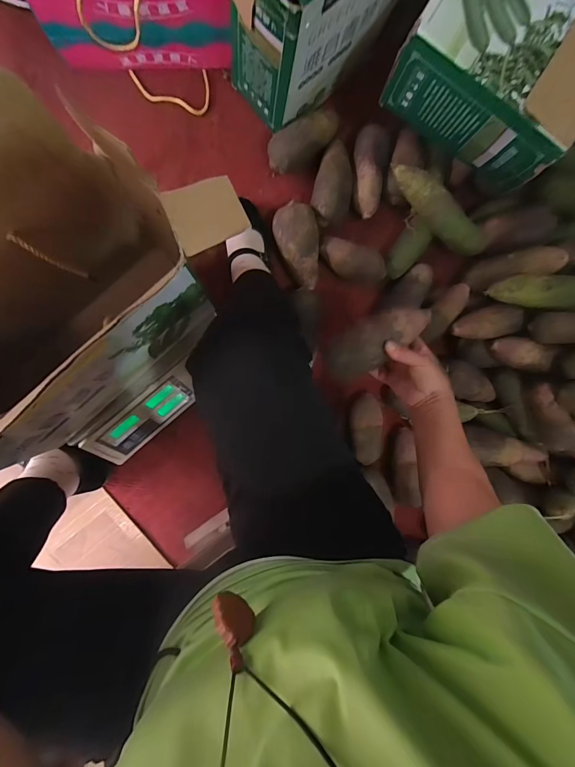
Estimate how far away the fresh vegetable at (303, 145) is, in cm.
65.5
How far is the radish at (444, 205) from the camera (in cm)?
64.7
